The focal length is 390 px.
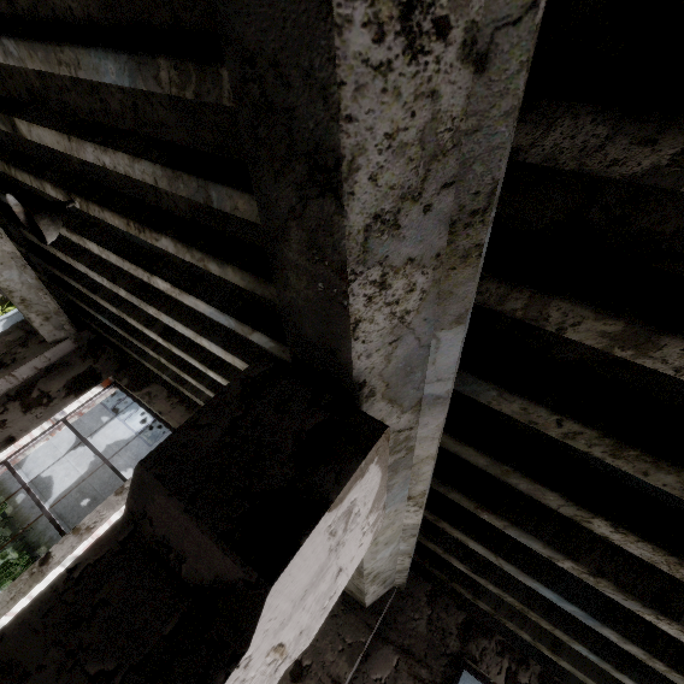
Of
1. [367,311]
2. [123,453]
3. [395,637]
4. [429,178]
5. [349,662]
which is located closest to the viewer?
[429,178]

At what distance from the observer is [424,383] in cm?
145

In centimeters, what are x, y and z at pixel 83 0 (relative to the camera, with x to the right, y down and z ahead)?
(-131, -173, 194)

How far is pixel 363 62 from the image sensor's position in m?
0.62

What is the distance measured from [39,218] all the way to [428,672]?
490 centimetres

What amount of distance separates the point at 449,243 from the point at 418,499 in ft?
5.54

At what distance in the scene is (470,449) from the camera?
6.63 ft

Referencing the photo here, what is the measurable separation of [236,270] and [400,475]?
1.50m

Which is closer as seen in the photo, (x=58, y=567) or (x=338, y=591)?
(x=338, y=591)

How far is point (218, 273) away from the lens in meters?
2.52

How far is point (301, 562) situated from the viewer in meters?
1.02

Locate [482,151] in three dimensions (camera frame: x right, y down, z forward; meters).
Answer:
(0.32, -0.43, 0.85)

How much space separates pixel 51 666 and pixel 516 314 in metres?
1.62

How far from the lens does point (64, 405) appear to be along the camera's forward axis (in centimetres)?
565

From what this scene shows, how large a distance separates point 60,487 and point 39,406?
12.8m

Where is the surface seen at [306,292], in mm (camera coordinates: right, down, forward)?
(-94, -136, 1036)

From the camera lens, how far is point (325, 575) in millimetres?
1283

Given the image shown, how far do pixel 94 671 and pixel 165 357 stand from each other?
4.14 m

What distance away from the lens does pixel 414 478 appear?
2.03 meters

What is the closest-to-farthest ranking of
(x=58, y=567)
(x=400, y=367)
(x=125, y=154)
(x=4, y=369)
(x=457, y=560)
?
1. (x=400, y=367)
2. (x=125, y=154)
3. (x=457, y=560)
4. (x=58, y=567)
5. (x=4, y=369)

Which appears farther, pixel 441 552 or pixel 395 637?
pixel 395 637

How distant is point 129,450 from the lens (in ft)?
54.0

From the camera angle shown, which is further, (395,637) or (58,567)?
(58,567)
